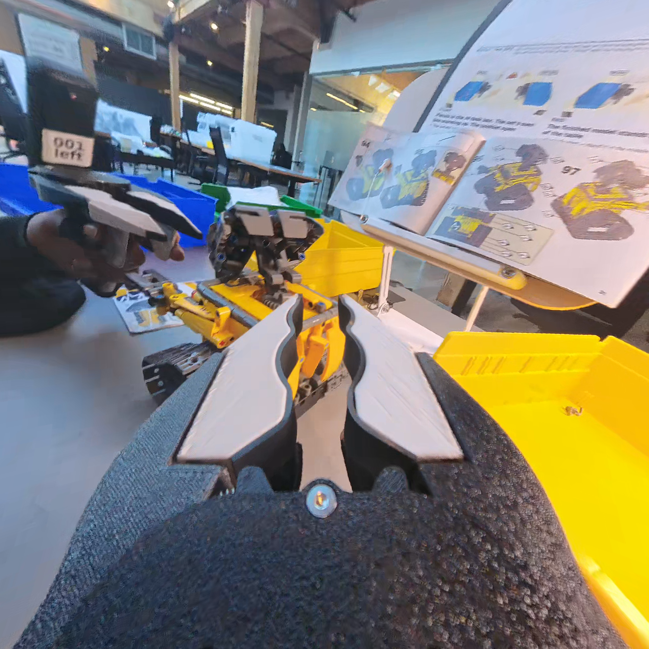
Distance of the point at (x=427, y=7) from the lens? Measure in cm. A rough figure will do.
I'd say 359 cm.
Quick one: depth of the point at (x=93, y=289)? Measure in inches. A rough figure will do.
The camera is 12 in from the point at (x=93, y=289).
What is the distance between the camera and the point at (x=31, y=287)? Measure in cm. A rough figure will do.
32 cm, roughly.
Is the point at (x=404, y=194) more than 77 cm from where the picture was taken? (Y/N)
N
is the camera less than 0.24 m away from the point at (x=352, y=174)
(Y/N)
N
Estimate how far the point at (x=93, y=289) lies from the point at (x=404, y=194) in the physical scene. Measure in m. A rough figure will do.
0.39 m or so.
